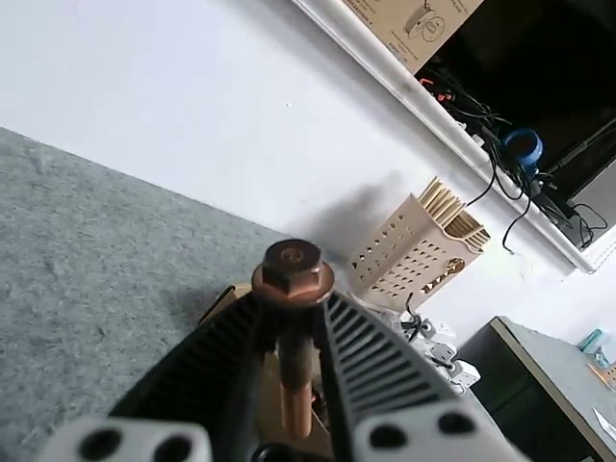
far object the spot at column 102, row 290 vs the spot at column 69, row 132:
The spot at column 69, row 132.
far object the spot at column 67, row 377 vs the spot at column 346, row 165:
The spot at column 346, row 165.
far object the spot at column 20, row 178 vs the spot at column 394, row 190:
The spot at column 394, row 190.
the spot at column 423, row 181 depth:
0.671 metres.
